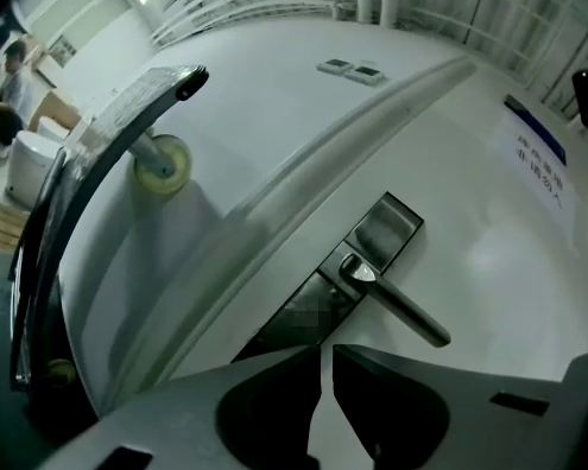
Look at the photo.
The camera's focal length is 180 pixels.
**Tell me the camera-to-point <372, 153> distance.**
267 mm.

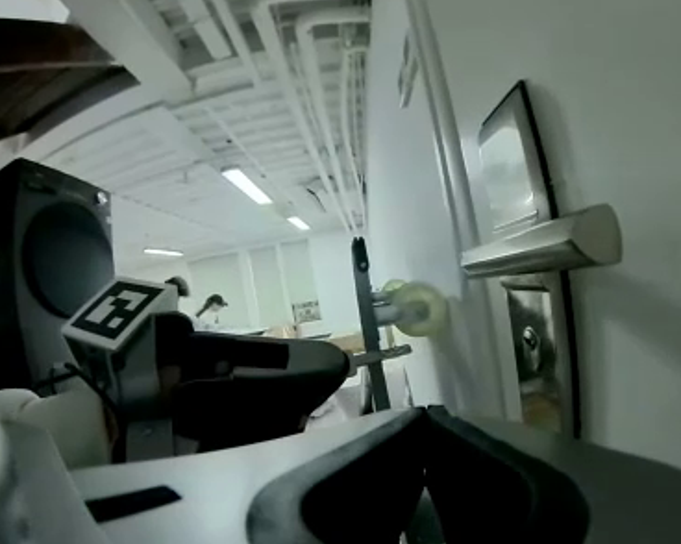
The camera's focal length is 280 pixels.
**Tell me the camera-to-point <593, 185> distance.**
109 mm.

